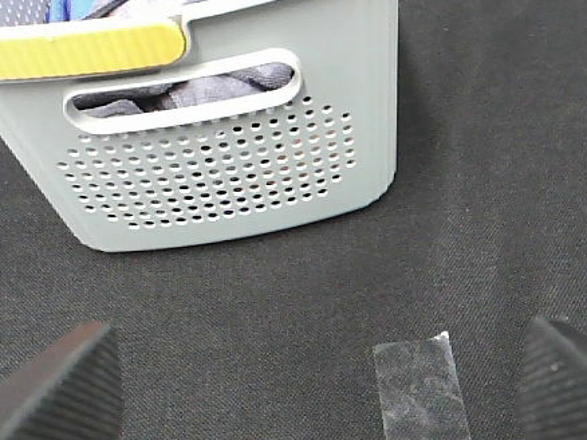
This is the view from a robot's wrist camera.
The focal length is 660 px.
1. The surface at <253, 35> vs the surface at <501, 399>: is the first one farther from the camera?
no
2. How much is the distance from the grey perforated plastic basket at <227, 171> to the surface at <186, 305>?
around 0.096 m
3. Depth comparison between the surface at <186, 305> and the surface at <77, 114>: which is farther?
the surface at <186, 305>
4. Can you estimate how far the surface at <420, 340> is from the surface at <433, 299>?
around 0.029 m
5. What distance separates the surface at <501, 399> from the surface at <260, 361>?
around 0.139 m
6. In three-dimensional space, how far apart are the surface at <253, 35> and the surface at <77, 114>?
around 0.105 m
